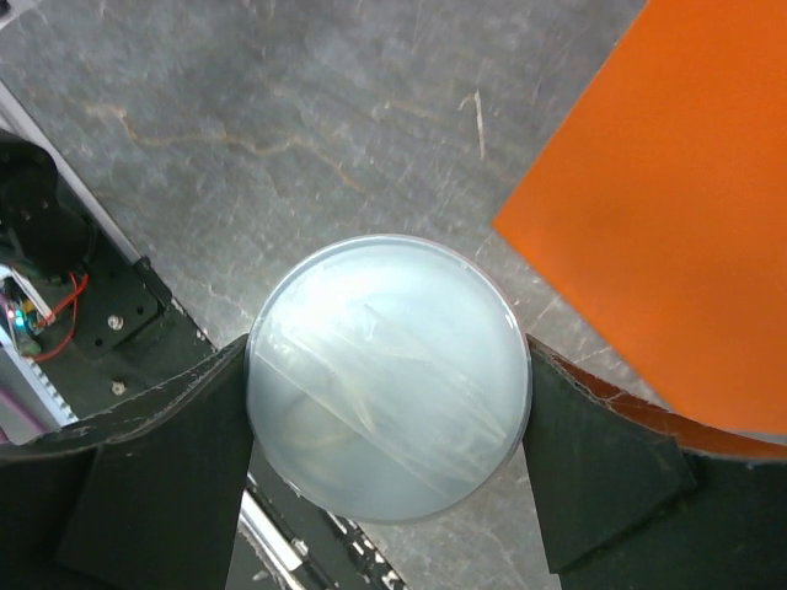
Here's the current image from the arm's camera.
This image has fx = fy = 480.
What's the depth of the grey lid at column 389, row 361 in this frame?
12.4 centimeters
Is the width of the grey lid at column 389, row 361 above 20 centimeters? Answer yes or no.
No
